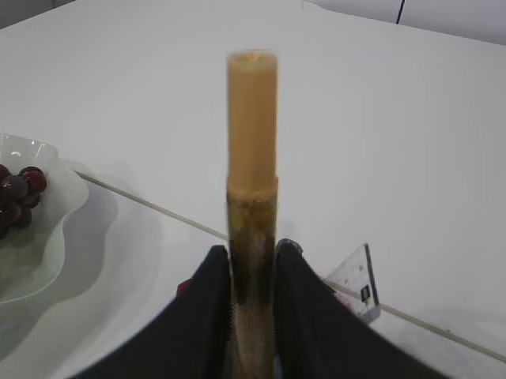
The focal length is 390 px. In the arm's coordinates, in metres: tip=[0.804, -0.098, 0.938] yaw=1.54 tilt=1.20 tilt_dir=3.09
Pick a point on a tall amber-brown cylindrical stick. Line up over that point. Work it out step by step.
Tall amber-brown cylindrical stick: pixel (252, 118)
Going straight down, the gripper lands at: (250, 255)
Offset right in the image: about -0.002 m
Offset up in the image: about 0.008 m
Image right, in the arm's axes = (cos(yaw), sin(yaw)) = (cos(1.54), sin(1.54)) = (0.031, 1.000)
Image up, in the arm's axes = (-sin(yaw), cos(yaw)) = (-1.000, 0.031)
Move = offset right * image right + offset up * image up = -0.002 * (0.031, 1.000) + 0.008 * (-1.000, 0.031) = (-0.008, -0.002) m
Goal = tip + move = (0.804, -0.098) + (-0.008, -0.002) = (0.796, -0.100) m
Length of the move = sqrt((-0.008)^2 + (-0.002)^2) = 0.008 m
Lined up before moving (within 0.02 m)? 0.008 < 0.02, so yes
